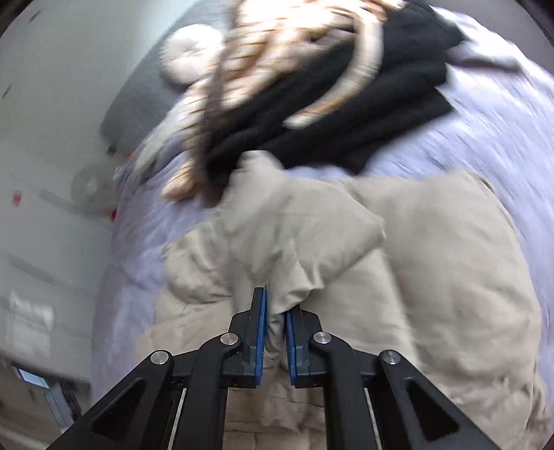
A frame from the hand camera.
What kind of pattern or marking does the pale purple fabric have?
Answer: It has a mottled pattern of white and pale purple patches.
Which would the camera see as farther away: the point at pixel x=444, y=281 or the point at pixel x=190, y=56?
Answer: The point at pixel x=190, y=56
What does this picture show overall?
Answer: A robot gripper is over a bed-like surface with a rumpled beige cloth and other fabric items lying on it.
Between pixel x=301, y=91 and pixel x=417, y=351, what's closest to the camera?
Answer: Pixel x=417, y=351
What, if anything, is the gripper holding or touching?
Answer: A beige piece of cloth
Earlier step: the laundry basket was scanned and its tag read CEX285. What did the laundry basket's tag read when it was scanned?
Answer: CEX285
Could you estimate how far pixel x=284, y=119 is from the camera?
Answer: 10.8 inches
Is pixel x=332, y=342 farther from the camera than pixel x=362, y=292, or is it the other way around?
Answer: Pixel x=362, y=292
